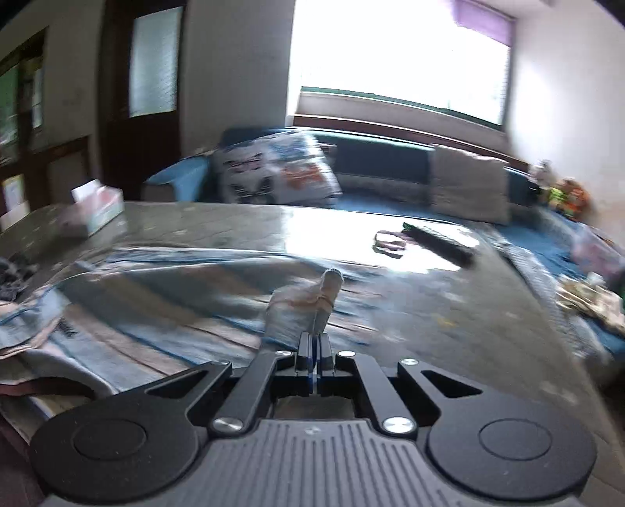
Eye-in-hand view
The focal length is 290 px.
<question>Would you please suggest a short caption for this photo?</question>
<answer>Gripper lifting a striped cloth in a living room</answer>
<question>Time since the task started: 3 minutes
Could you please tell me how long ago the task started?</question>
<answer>3 minutes</answer>
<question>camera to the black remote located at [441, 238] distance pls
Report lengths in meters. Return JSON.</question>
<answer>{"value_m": 0.49}</answer>
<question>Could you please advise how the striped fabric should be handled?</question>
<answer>Pinch an edge and lift gently</answer>
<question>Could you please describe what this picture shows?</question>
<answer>A black gripper holds up part of a striped blue and beige cloth on a table, with a blue sofa, cushions and a bright window in the background.</answer>
